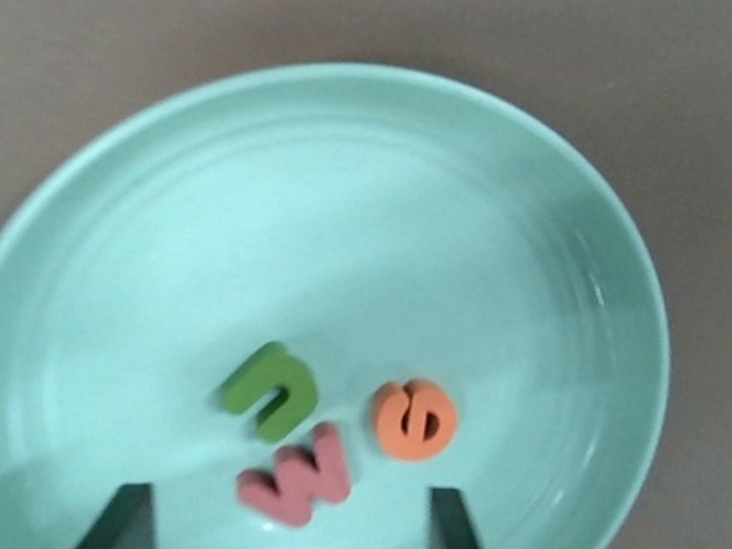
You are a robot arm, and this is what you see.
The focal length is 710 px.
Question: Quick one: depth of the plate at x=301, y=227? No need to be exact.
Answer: It's about 19cm away.

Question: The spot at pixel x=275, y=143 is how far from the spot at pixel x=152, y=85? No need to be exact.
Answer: I'd say 4cm.

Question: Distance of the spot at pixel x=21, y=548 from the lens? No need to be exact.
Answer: It's roughly 19cm from the lens.

